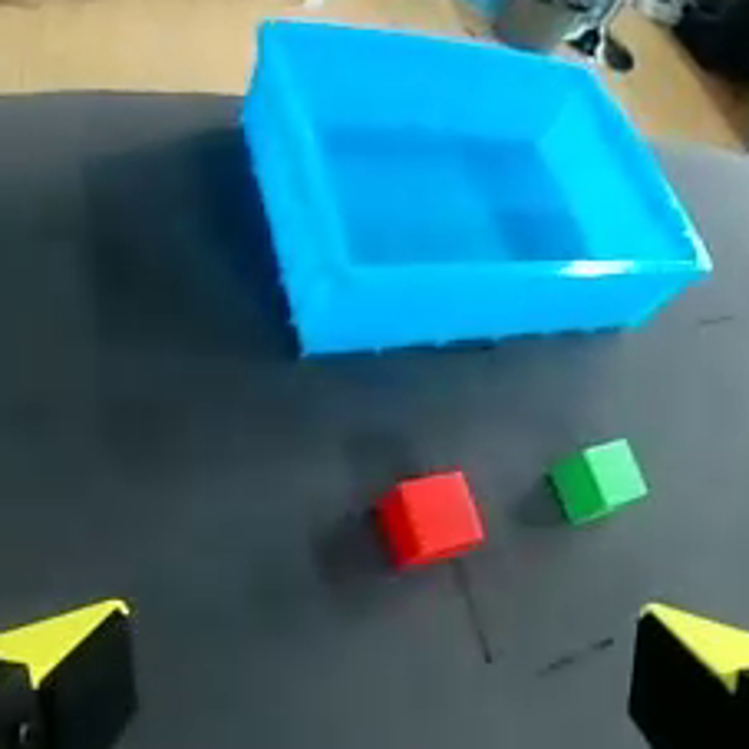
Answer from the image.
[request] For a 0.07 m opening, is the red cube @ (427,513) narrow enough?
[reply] yes
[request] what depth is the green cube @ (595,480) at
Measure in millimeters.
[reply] 307 mm
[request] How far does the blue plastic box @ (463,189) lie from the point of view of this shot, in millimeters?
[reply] 412 mm
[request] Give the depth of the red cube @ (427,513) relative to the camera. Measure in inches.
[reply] 10.6 in
